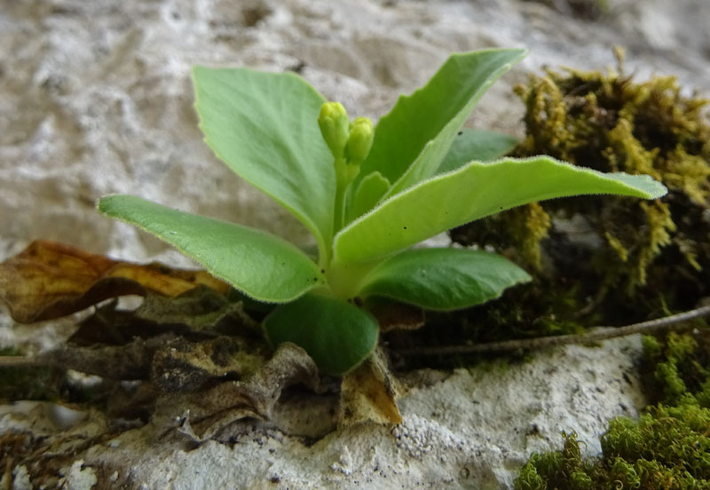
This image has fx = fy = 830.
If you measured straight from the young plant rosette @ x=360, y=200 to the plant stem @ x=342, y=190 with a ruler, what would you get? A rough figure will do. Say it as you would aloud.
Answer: Five millimetres
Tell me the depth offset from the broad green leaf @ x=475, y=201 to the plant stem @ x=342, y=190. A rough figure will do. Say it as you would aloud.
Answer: Twenty millimetres
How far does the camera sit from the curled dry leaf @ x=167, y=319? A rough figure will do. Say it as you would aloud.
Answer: One hundred thirty-four millimetres
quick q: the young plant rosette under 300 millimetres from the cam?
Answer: Yes
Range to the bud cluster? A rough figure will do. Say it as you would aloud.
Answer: One hundred thirty-three millimetres
